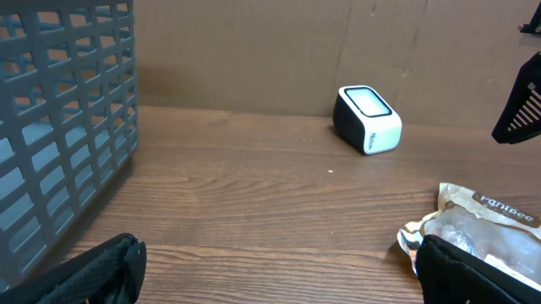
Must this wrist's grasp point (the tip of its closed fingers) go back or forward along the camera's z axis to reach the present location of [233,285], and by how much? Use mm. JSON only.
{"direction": "forward", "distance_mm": 165}

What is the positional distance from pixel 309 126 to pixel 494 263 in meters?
0.384

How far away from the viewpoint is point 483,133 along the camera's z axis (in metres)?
0.624

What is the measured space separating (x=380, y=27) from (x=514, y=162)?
362 mm

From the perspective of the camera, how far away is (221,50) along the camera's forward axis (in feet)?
1.830

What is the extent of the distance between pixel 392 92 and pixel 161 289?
571 millimetres

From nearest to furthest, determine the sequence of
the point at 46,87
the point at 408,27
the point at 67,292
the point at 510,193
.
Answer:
the point at 67,292 → the point at 46,87 → the point at 510,193 → the point at 408,27

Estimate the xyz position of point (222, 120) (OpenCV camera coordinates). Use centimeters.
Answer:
(-10.2, -6.8, 57.4)

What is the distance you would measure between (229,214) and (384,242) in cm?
18.7

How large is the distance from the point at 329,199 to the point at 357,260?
0.328ft

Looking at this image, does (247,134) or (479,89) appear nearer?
(247,134)

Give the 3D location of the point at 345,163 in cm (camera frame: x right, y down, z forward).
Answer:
(12.5, 1.8, 46.6)

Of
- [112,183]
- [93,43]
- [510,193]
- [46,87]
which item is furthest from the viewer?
[510,193]

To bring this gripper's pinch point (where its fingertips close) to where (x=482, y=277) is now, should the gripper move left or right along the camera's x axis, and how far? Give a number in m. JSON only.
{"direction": "right", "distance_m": 0.052}

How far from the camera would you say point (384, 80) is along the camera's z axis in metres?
0.590

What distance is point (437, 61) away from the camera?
0.569 meters

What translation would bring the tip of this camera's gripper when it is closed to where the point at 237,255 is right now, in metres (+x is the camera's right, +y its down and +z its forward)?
(-0.035, 0.074, 0.193)

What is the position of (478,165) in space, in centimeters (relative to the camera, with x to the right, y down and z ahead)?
(37.8, 2.3, 49.7)

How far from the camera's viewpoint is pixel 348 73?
1.911ft

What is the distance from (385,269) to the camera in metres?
0.288

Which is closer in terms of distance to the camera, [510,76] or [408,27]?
[408,27]

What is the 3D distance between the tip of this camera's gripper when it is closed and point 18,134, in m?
0.191

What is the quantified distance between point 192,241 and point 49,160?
0.153 meters

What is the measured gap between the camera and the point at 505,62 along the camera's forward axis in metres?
0.572

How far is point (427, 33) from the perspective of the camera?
542 millimetres

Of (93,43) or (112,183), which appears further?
(112,183)

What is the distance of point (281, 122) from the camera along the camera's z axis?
1.917ft
